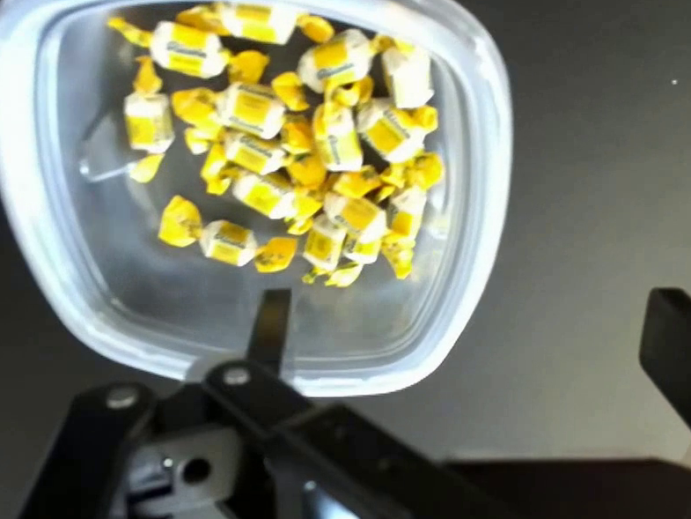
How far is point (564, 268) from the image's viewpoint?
0.301m

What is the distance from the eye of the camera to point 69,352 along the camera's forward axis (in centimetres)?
36.7

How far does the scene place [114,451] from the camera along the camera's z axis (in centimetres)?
9.5

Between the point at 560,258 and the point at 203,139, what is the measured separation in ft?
0.551

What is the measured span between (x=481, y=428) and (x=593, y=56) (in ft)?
0.724

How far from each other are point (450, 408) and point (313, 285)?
0.118m

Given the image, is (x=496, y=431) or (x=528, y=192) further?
(x=496, y=431)

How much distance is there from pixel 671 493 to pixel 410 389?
10.87 inches

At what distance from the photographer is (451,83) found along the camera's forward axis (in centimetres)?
23.7

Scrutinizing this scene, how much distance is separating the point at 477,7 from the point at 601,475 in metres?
0.189

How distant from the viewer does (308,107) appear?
256mm

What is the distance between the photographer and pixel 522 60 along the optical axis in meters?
0.245

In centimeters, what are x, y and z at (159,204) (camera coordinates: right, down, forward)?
(-8.4, -2.5, 29.4)

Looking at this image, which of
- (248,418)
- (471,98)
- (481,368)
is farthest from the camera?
(481,368)

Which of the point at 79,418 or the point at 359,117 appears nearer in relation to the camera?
the point at 79,418

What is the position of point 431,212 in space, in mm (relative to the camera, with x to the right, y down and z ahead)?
(37, -20, 274)

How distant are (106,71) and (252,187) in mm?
70

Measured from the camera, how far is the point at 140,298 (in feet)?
0.997

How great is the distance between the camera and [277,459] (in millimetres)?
95

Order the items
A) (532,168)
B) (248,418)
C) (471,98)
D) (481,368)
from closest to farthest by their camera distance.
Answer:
(248,418) → (471,98) → (532,168) → (481,368)

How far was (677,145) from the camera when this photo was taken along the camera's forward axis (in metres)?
0.259

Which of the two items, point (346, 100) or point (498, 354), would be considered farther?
point (498, 354)

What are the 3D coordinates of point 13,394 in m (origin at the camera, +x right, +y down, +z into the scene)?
(-0.201, 0.082, 0.393)
